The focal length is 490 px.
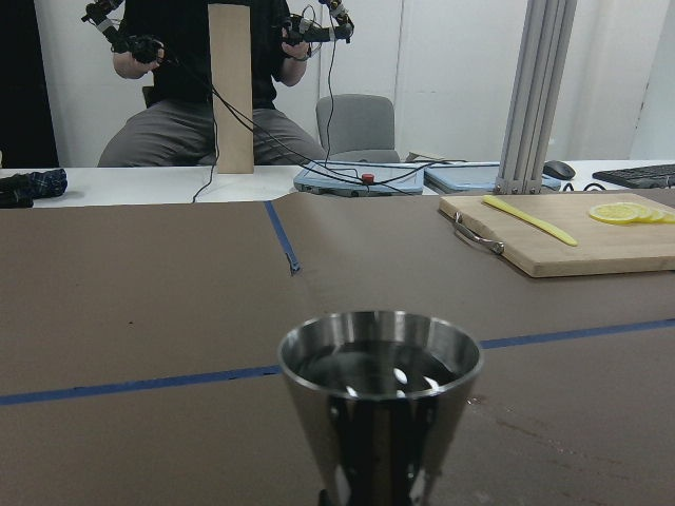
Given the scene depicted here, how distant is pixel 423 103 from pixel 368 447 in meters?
2.79

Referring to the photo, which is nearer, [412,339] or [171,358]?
[412,339]

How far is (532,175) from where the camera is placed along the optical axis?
2.490 feet

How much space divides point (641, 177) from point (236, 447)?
1.44 meters

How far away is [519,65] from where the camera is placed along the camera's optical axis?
2.310ft

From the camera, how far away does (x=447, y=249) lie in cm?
55.9

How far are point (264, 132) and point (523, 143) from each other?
939 millimetres

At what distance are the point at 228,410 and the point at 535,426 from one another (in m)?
0.19

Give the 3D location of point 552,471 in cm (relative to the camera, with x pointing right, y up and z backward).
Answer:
(11.5, -11.7, -26.4)

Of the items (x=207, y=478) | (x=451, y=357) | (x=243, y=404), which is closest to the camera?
(x=451, y=357)

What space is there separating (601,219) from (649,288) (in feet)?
0.52

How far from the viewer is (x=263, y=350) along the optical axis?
0.36 meters

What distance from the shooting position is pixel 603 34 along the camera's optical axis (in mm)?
2415

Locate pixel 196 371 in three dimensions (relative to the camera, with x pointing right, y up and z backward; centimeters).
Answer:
(-9.6, -7.9, -33.4)

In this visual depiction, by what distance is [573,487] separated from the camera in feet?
0.84

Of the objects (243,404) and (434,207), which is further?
(434,207)

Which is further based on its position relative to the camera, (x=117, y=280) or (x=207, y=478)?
(x=117, y=280)

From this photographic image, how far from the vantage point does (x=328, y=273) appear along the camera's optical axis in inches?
19.19

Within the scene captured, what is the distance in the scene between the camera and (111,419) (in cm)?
28.8

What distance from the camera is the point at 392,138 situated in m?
2.35

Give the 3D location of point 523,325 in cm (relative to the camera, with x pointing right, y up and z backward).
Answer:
(15.4, -5.8, -40.8)

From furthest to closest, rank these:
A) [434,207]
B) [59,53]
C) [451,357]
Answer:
[59,53] → [434,207] → [451,357]

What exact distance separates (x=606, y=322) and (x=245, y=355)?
30.5 cm
